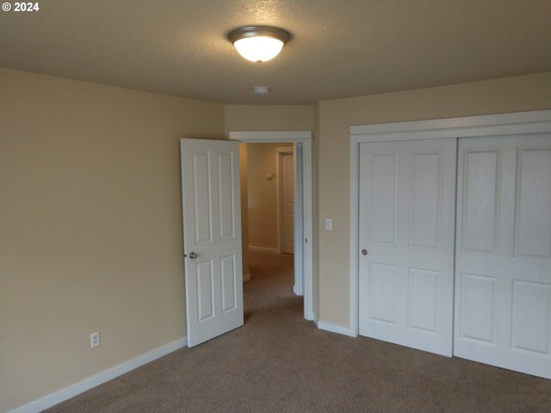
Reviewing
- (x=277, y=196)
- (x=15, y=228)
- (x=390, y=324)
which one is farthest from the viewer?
(x=277, y=196)

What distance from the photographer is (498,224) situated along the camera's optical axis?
3.34m

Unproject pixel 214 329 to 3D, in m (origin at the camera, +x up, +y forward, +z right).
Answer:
(-1.25, 4.10, -0.62)

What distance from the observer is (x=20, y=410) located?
2766 millimetres

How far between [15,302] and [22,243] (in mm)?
400

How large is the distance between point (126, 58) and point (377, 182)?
8.06ft

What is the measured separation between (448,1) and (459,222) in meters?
2.25

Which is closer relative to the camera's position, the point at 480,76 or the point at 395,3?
the point at 395,3

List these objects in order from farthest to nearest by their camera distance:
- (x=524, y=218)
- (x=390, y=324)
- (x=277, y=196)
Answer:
(x=277, y=196) → (x=390, y=324) → (x=524, y=218)

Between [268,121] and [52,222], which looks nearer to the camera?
[52,222]

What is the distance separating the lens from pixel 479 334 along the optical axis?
3492 mm

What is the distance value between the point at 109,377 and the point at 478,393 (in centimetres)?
289

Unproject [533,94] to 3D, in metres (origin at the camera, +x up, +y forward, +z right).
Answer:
(0.86, 3.07, 1.96)

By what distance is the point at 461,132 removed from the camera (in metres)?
3.39

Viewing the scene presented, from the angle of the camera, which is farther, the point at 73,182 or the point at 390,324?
the point at 390,324

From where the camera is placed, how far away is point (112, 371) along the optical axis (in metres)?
3.33

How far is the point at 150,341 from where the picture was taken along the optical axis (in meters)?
3.65

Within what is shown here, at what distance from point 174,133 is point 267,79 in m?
1.16

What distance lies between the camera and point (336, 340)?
13.2 ft

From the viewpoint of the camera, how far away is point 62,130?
294cm

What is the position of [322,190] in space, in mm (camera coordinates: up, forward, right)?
(165, 4172, 485)

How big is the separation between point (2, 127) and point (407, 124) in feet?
10.3

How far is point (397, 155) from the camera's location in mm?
3752
